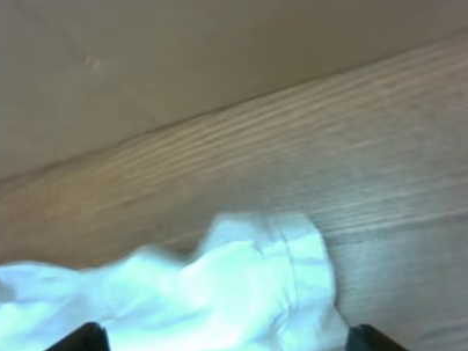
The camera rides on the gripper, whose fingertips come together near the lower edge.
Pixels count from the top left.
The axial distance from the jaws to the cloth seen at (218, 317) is 19.1 centimetres.
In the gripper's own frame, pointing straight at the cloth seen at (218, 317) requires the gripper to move down.
